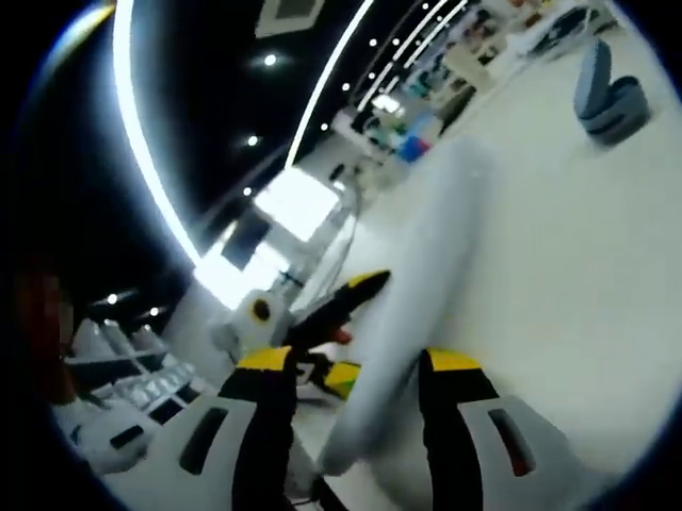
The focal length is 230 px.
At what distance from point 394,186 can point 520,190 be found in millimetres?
479

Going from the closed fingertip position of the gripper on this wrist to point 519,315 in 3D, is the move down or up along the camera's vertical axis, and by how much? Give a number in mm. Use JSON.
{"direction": "up", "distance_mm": 22}

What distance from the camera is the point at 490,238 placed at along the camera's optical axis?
143 millimetres

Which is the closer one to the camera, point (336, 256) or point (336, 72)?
point (336, 256)

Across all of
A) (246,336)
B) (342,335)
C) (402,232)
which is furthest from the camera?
(402,232)

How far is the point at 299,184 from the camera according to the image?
4.99 metres

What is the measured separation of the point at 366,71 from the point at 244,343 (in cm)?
613.3

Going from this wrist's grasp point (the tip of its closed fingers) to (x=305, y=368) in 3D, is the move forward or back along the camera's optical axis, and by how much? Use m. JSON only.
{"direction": "forward", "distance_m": 0.042}

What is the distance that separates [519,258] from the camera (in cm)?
10.7

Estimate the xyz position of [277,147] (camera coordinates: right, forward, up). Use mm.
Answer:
(-1654, 4279, 2137)

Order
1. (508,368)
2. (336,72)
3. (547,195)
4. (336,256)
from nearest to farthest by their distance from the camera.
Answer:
1. (508,368)
2. (547,195)
3. (336,256)
4. (336,72)

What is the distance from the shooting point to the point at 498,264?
12.2cm

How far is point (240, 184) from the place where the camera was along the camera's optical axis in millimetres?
3845

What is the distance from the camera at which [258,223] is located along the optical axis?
2110 mm

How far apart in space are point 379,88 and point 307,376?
593.4 centimetres

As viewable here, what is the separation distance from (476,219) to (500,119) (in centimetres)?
19.7

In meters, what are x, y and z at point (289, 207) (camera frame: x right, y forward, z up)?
(-1.434, 4.722, 0.886)

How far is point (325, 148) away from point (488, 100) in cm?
569.0

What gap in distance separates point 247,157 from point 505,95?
166.69 inches

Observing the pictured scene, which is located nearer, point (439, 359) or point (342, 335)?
point (439, 359)

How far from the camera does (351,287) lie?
25.2 cm

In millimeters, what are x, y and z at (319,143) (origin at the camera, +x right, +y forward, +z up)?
(-945, 5420, 2737)

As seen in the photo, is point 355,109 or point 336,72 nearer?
point 336,72

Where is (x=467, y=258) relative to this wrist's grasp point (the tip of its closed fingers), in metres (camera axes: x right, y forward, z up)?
(0.073, 0.028, 0.048)

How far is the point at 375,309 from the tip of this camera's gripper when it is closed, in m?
0.11

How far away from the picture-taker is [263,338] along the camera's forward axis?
0.20 meters

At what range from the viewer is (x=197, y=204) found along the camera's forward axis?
3.01 meters
